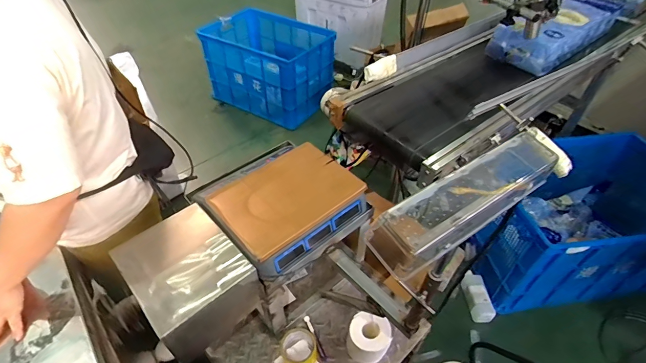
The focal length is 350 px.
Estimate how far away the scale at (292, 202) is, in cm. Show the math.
Endpoints: (238, 248), (360, 178)
True span ≈ 33.3 cm
Span in pixels = sqrt((360 - 238)^2 + (248 - 178)^2) = 141 px
Distance = focal length * true span / span in pixels = 350 * 33.3 / 141 = 82.7 cm
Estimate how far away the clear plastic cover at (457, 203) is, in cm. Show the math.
Endpoints: (377, 257), (552, 141)
True span ≈ 26.7 cm
Span in pixels = sqrt((552 - 377)^2 + (257 - 141)^2) = 210 px
Distance = focal length * true span / span in pixels = 350 * 26.7 / 210 = 44.5 cm
